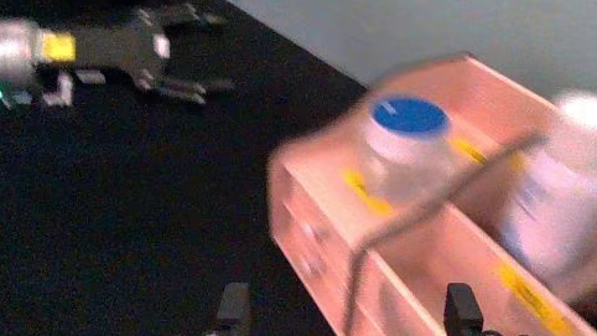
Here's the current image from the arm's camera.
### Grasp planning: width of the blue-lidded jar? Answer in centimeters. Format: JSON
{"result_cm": 6.0}

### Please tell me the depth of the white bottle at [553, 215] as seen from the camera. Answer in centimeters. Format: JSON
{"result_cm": 25.0}

